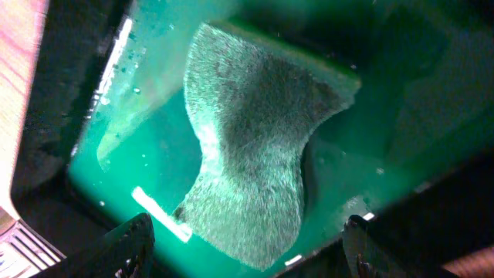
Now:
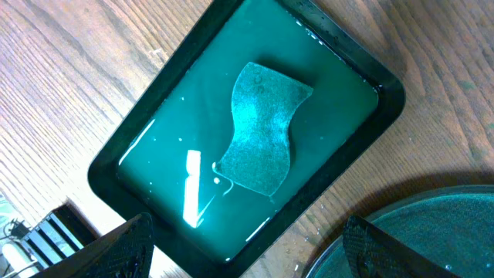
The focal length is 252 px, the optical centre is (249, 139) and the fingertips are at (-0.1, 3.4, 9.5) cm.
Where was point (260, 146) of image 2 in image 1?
[240, 197]
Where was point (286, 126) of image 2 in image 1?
[296, 156]
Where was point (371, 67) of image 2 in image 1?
out of view
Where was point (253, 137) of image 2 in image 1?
[227, 181]
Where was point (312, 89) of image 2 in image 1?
[359, 83]
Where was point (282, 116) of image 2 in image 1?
[285, 143]
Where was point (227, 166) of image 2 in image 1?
[191, 214]
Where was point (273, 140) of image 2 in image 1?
[268, 183]
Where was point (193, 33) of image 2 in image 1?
out of view
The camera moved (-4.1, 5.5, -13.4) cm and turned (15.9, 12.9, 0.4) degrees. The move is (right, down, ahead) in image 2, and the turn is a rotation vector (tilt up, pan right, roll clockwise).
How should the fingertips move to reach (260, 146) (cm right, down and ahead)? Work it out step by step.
In image 1: (240, 197)
Lens distortion: small
Without the rotation = (240, 197) rotated by (-15.9, -12.9, -0.4) degrees = (178, 282)
Disparity in y = 282 - 146 = 136 px
Pixels from centre = 282 - 139 = 143 px
Depth = (focal length * move down - pixels from centre * move ahead) / disparity = (252 * 5.5 - 143 * (-13.4)) / 136 = (1386 - (-1916.2)) / 136 = 3302.2 / 136 = 24.3 cm
Right of the camera = (x - centre x) * depth / focal length = (260 - 249) * 24.3 / 252 = 1.1 cm
Down from the camera = (y - centre y) * depth / focal length = (146 - 139) * 24.3 / 252 = 0.7 cm
From the fingertips = (right, down, depth) - fingertips = (1.1, 0.7, 24.3) - (-0.1, 3.4, 9.5) = (1.2, -2.7, 14.8) cm
Between the fingers? no
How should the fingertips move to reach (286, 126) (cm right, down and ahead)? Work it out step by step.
In image 1: (296, 156)
Lens distortion: small
Without the rotation = (296, 156) rotated by (-15.9, -12.9, -0.4) degrees = (240, 229)
Disparity in y = 229 - 126 = 103 px
Pixels from centre = 229 - 139 = 90 px
Depth = (focal length * move down - pixels from centre * move ahead) / disparity = (252 * 5.5 - 90 * (-13.4)) / 103 = (1386 - (-1206)) / 103 = 2592 / 103 = 25.2 cm
Right of the camera = (x - centre x) * depth / focal length = (286 - 249) * 25.2 / 252 = 3.7 cm
Down from the camera = (y - centre y) * depth / focal length = (126 - 139) * 25.2 / 252 = -1.3 cm
From the fingertips = (right, down, depth) - fingertips = (3.7, -1.3, 25.2) - (-0.1, 3.4, 9.5) = (3.8, -4.7, 15.7) cm
Between the fingers? no
